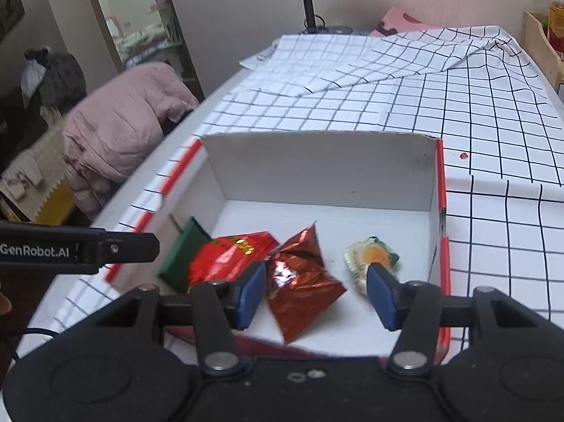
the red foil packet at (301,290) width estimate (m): 0.059
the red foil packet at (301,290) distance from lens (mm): 264
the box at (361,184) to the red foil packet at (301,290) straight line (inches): 5.9
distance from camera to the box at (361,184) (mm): 361
